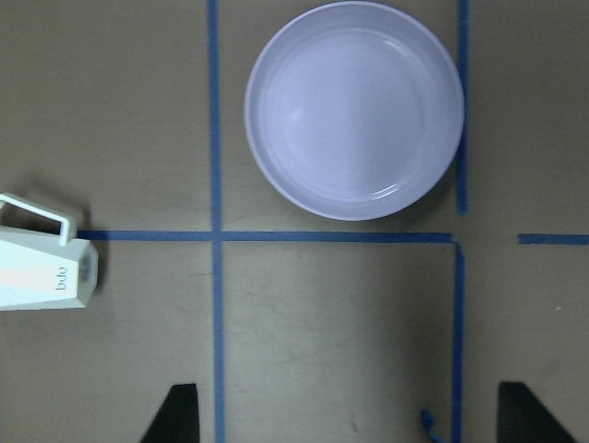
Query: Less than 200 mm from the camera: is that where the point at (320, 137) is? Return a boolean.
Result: False
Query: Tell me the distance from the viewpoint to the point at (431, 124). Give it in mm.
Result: 457
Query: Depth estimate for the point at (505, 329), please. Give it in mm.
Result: 479
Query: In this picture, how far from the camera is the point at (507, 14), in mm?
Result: 449
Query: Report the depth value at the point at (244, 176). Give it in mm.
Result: 484
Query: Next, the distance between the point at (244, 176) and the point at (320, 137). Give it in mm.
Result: 84
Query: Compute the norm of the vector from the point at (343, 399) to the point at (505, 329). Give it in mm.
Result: 176
